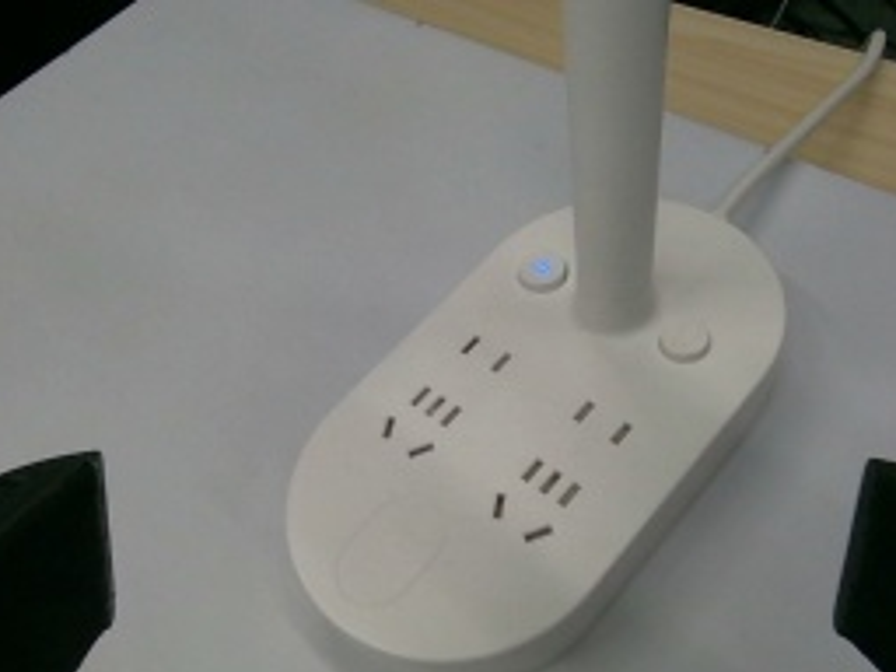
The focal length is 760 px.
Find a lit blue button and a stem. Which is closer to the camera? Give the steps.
Lit blue button: pixel (544, 271), depth ≈ 24.9 cm
Stem: pixel (614, 159), depth ≈ 18.1 cm
Depths: 18.1 < 24.9
Answer: stem
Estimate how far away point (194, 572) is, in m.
0.259
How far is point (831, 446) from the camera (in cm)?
22.9
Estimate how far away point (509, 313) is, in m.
0.247
